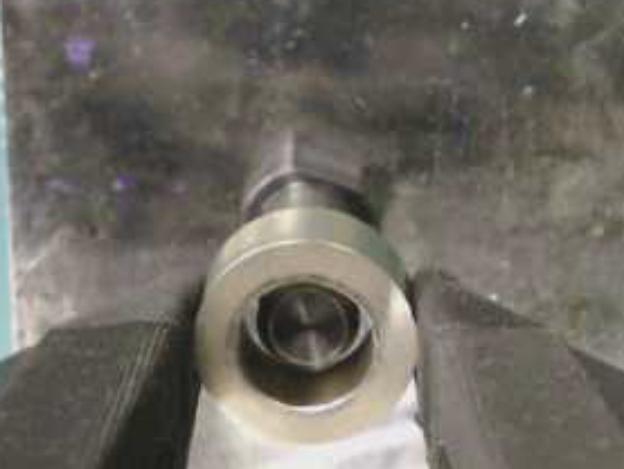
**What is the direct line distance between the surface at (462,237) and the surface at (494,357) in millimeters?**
96 mm

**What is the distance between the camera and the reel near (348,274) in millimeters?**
Not found

